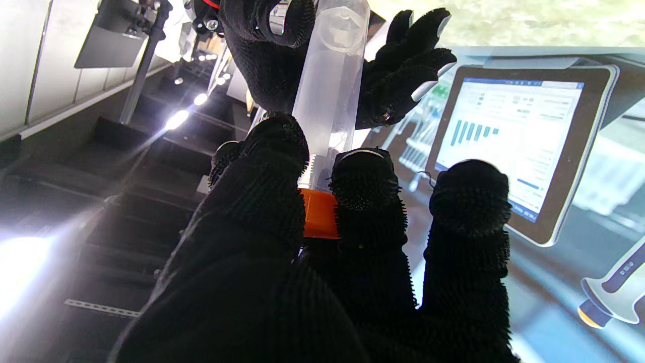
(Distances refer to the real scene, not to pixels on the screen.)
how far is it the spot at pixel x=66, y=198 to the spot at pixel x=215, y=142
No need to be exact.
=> Around 2.4 metres.
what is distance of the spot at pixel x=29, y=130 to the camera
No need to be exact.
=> Roughly 2.9 metres from the viewpoint.
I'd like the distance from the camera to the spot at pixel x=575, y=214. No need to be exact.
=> Around 0.5 metres.
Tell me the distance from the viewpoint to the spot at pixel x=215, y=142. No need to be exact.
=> Roughly 5.2 metres.
